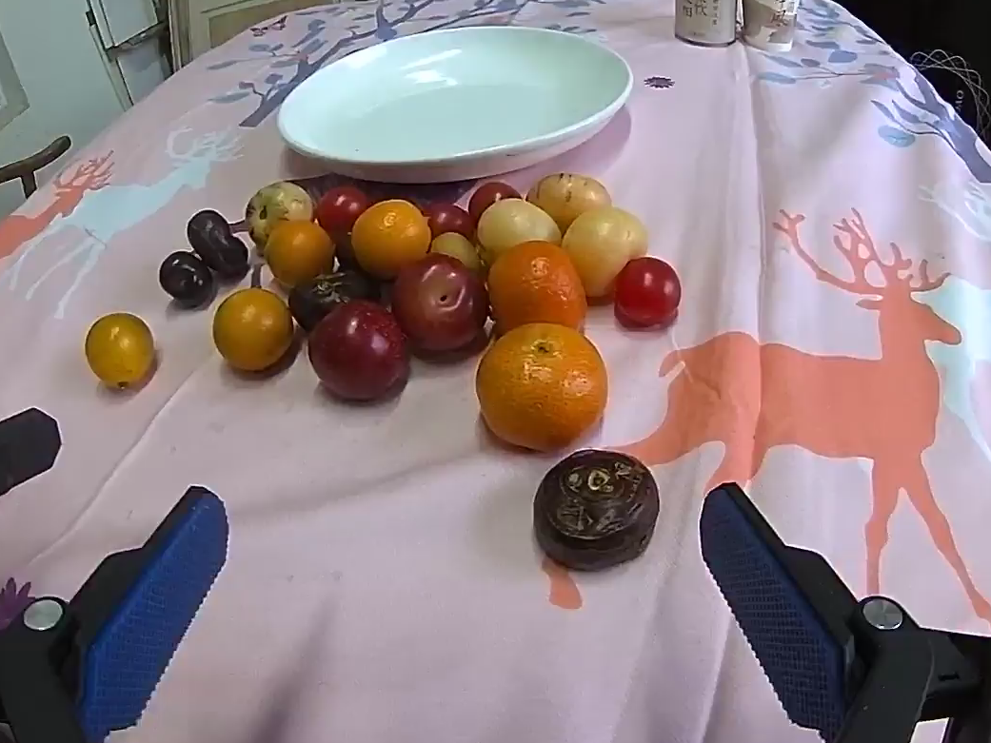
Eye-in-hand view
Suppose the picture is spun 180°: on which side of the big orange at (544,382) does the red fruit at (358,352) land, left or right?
right
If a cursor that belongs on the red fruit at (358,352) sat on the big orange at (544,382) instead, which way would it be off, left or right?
right
